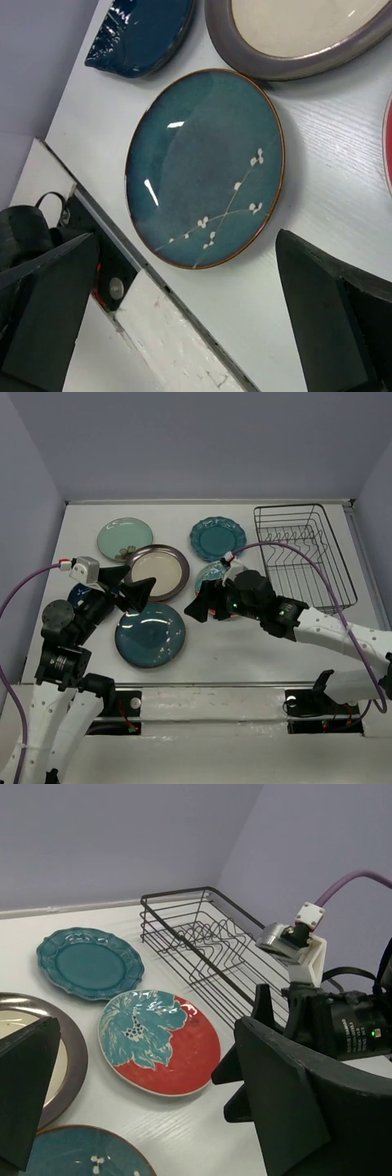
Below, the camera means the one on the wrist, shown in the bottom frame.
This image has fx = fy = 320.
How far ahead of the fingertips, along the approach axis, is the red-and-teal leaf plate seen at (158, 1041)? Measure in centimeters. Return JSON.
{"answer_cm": 18.4}
